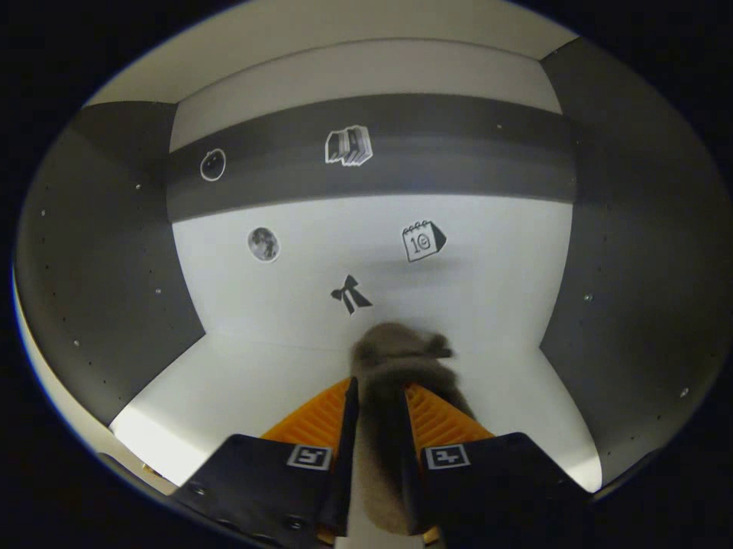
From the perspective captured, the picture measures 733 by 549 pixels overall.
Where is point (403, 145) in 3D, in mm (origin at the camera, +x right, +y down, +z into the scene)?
(33, -137, 197)

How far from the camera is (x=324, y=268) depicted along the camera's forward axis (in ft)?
0.836

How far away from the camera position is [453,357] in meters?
0.261

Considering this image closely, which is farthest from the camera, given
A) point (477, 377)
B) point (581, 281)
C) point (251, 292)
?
point (251, 292)

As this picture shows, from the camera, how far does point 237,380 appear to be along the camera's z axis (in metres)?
0.235

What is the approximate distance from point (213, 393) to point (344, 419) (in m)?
0.218

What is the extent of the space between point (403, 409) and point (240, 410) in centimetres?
18.9

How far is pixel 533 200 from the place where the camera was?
19.2 centimetres

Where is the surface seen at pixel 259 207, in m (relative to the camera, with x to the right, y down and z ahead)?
(-0.116, -0.083, 0.240)

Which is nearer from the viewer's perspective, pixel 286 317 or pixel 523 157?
pixel 523 157

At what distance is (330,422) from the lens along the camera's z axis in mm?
92

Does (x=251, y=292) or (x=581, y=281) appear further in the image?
(x=251, y=292)

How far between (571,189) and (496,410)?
0.267 m

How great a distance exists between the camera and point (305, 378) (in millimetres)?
246

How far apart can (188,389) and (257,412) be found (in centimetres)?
10.9

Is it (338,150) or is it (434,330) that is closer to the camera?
(338,150)

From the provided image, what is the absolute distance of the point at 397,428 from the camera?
0.087 m

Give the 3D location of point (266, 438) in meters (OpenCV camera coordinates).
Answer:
(-0.041, 0.074, 0.071)

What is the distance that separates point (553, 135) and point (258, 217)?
1.108 ft

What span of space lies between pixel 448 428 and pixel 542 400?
180 mm

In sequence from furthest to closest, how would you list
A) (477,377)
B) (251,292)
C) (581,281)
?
(251,292), (477,377), (581,281)

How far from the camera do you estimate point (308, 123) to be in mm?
200

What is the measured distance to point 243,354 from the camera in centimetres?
28.5
